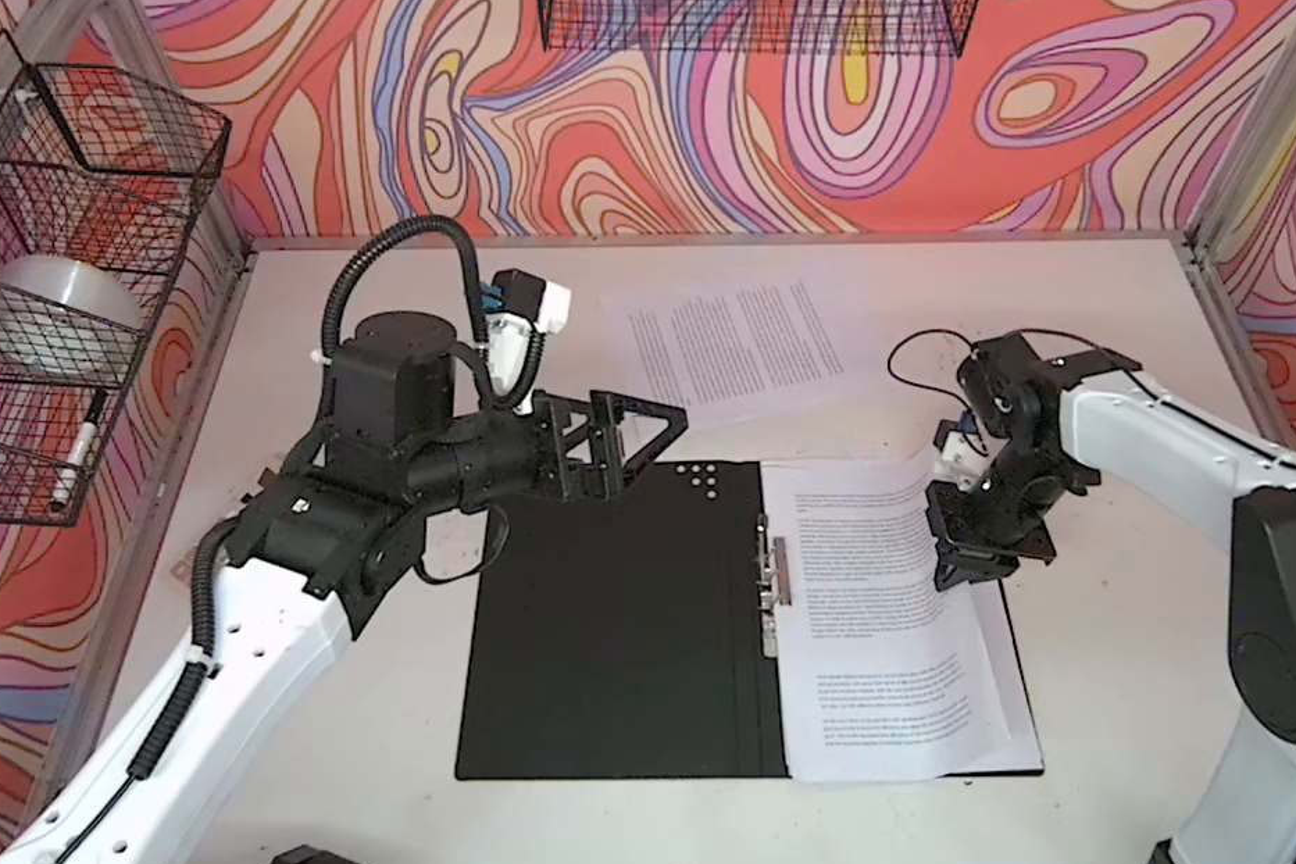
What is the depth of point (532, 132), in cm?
116.3
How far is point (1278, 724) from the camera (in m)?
0.52
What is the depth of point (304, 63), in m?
1.08
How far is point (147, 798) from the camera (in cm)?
42.9
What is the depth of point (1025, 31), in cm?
106.9
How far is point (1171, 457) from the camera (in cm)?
60.4
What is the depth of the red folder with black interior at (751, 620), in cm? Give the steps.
Actual size ≈ 30.2 cm
Edge pixels: (751, 461), (751, 779)
Size in pixels = 779 − 461 = 318 px
Focal length ≈ 1020 px
Depth = focal length × actual size / size in pixels = 1020 × 30.2 / 318 = 96.9 cm
